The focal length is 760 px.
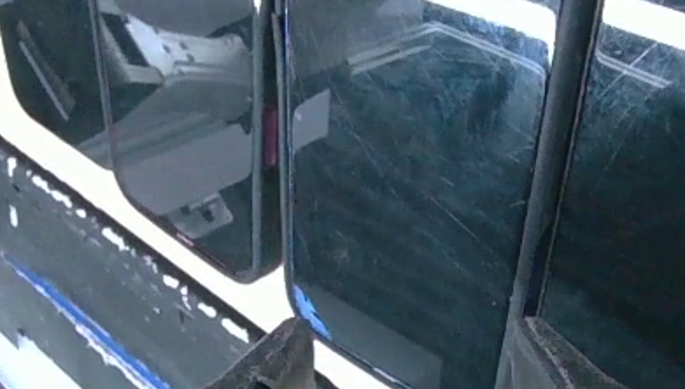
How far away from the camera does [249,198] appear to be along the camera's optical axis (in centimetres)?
21.7

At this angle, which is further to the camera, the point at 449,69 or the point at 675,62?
the point at 449,69

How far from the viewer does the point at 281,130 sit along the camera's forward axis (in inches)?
7.81

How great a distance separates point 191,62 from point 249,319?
9.4 cm

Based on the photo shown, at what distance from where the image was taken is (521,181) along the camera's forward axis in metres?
0.152

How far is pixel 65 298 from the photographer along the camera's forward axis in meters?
0.359

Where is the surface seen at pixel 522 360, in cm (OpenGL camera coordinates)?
(3.1, -2.9, -12.8)

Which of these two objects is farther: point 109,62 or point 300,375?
point 109,62

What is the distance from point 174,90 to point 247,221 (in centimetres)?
4.2

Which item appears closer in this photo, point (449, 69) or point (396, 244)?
point (449, 69)

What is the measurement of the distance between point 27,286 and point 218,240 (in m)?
0.186

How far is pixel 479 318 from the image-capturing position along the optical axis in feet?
0.567

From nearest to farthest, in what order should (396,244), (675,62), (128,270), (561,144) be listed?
1. (675,62)
2. (561,144)
3. (396,244)
4. (128,270)

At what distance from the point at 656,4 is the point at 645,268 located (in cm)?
4.9

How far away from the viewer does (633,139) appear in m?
0.133

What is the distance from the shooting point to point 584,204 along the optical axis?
0.145m

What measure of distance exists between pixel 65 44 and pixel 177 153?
0.195 ft

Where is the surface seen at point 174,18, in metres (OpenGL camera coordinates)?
(-0.044, 0.046, -0.211)

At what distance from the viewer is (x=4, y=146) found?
0.351 metres

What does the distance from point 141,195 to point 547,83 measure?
0.160 meters

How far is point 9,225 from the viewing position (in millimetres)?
375

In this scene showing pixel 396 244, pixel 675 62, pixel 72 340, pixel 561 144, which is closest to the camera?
pixel 675 62

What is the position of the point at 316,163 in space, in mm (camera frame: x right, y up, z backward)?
(-6, 7, -194)
